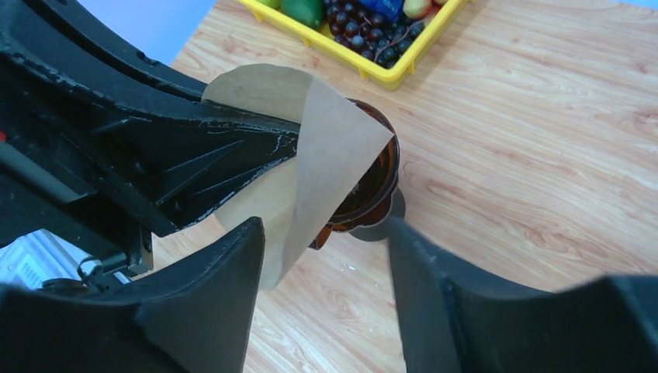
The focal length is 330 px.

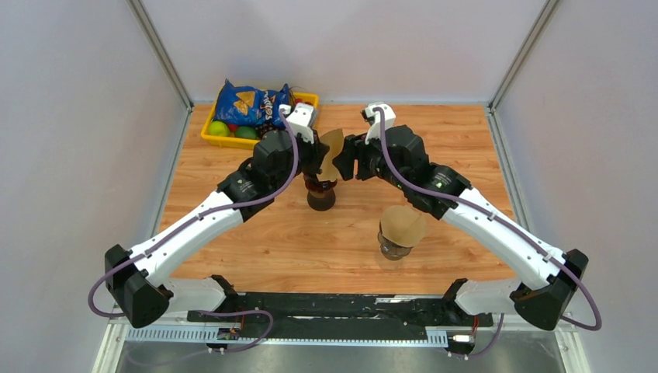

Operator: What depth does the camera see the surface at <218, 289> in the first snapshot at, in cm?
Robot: 8.8
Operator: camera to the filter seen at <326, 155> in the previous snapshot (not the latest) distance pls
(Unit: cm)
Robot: 13.9
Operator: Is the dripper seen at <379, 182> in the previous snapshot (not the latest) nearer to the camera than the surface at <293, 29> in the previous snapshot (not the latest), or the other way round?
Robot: dripper seen at <379, 182> in the previous snapshot (not the latest)
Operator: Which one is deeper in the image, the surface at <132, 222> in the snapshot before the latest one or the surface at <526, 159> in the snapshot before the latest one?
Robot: surface at <526, 159> in the snapshot before the latest one
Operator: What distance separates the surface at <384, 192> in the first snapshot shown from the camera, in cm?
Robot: 24.6
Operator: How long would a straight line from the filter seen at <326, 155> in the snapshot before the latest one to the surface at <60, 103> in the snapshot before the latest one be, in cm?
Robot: 9.0
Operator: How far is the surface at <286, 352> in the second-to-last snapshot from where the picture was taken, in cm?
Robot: 43.2
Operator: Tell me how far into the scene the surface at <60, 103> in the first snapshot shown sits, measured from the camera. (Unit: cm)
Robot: 9.8
